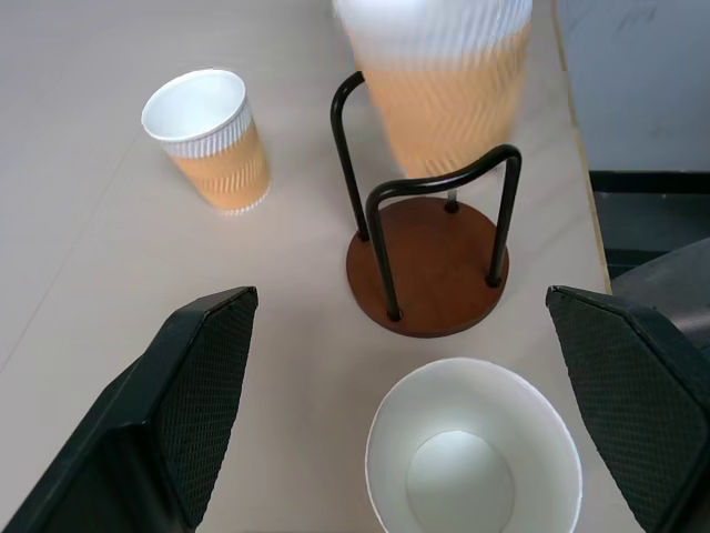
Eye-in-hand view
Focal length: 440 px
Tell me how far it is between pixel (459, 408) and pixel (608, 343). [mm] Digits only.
131

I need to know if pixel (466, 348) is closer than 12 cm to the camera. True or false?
false

